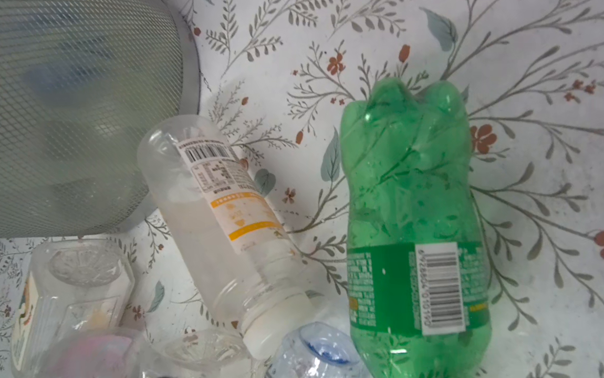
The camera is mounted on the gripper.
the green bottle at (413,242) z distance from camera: 13.0 centimetres.
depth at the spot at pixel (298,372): 16.3 centimetres.
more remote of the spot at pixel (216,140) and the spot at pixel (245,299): The spot at pixel (216,140).
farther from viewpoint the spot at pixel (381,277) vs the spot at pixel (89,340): The spot at pixel (89,340).
